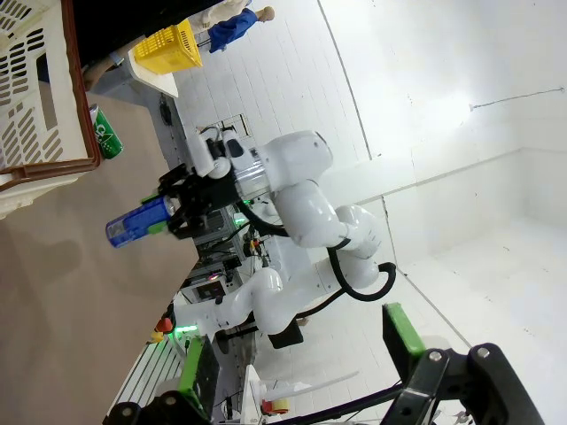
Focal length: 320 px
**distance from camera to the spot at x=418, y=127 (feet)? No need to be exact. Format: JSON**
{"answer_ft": 12}

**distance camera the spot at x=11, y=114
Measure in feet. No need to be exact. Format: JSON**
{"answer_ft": 1}

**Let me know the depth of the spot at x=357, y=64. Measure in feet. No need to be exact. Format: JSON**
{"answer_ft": 11}

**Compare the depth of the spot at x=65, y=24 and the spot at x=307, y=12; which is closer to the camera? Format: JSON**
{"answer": "spot at x=65, y=24"}

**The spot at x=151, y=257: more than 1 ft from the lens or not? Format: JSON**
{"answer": true}

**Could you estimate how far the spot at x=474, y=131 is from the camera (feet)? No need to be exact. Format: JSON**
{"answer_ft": 12}

